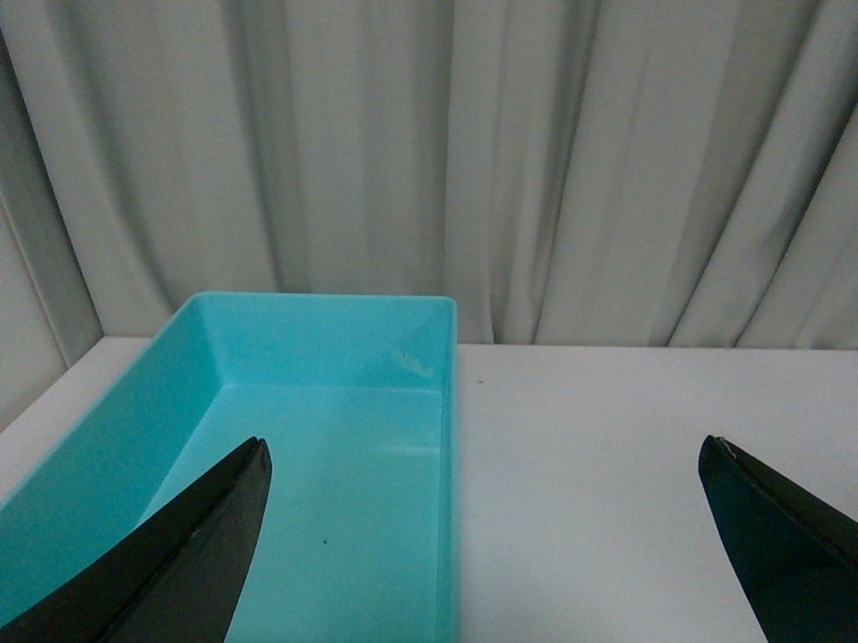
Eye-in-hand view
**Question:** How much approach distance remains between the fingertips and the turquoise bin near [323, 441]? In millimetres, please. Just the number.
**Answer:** 265

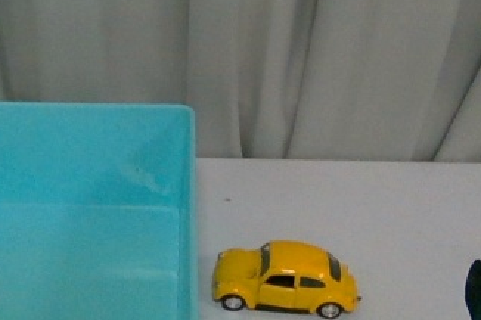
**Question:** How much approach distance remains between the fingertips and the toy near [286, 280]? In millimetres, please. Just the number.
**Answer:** 217

